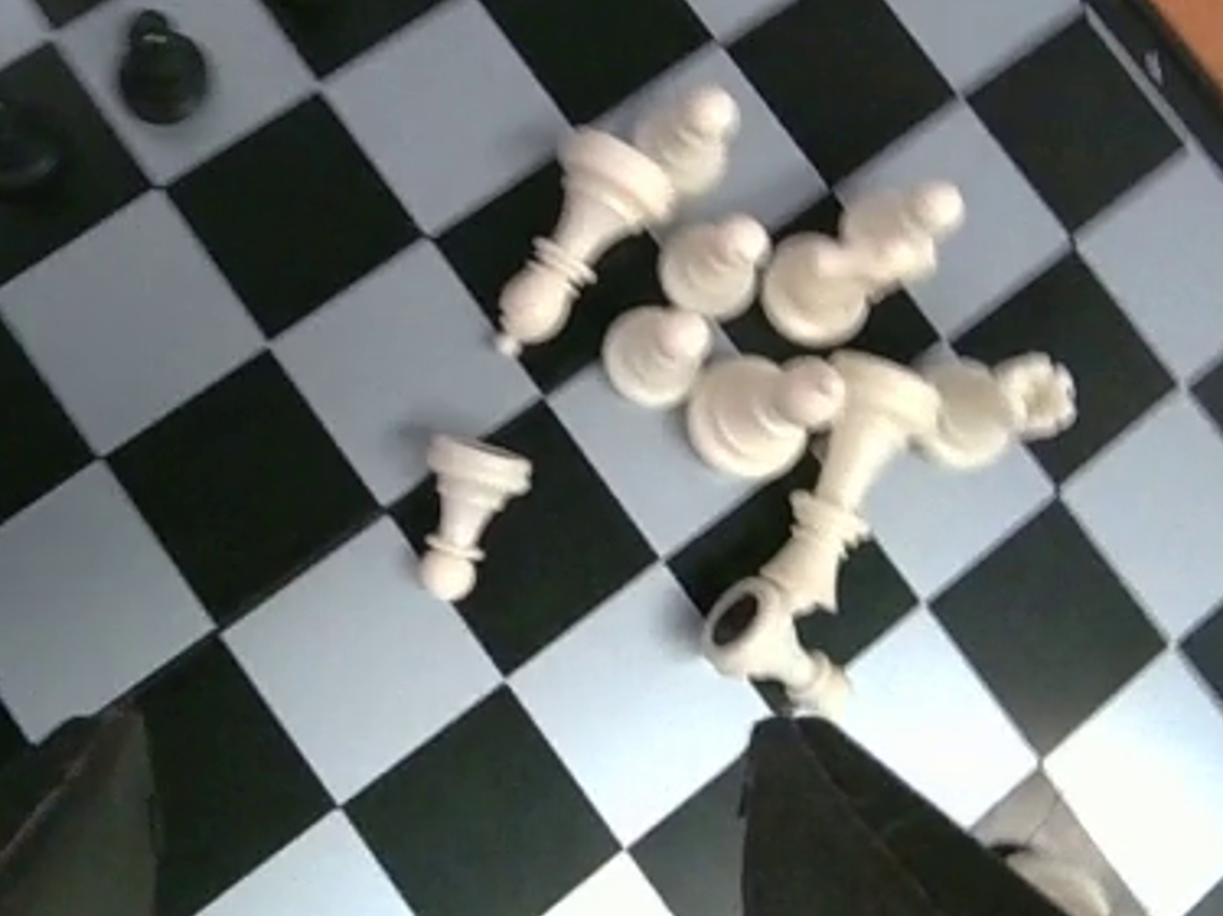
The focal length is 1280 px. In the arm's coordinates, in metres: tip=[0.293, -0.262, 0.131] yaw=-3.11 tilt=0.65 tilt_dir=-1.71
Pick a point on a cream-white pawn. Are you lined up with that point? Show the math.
Cream-white pawn: pixel (477, 474)
Where the gripper would land if it went straight down: (365, 695)
Error right in the picture ~ 0.016 m
Error up in the picture ~ 0.034 m
Picture right, in the arm's axes = (cos(yaw), sin(yaw)) = (cos(-3.11), sin(-3.11)) = (-1.000, -0.032)
Picture up, in the arm's axes = (-sin(yaw), cos(yaw)) = (0.032, -1.000)
Move = error right * picture right + error up * picture up = 0.016 * (-1.000, -0.032) + 0.034 * (0.032, -1.000) = (-0.015, -0.035) m
New position = tip + move = (0.293, -0.262) + (-0.015, -0.035) = (0.278, -0.297) m
Distance to move = sqrt((-0.015)**2 + (-0.035)**2) = 0.038 m
Lined up (within 0.02 m)? 0.038 >= 0.02, so no
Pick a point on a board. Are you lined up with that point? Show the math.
Board: pixel (102, 458)
Where the gripper would land if it went straight down: (365, 695)
Error right in the picture ~ -0.041 m
Error up in the picture ~ 0.036 m
Picture right, in the arm's axes = (cos(yaw), sin(yaw)) = (cos(-3.11), sin(-3.11)) = (-1.000, -0.032)
Picture up, in the arm's axes = (-sin(yaw), cos(yaw)) = (0.032, -1.000)
Move = error right * picture right + error up * picture up = -0.041 * (-1.000, -0.032) + 0.036 * (0.032, -1.000) = (0.042, -0.035) m
New position = tip + move = (0.293, -0.262) + (0.042, -0.035) = (0.335, -0.297) m
Distance to move = sqrt(0.042**2 + (-0.035)**2) = 0.055 m
Lined up (within 0.02 m)? 0.055 >= 0.02, so no
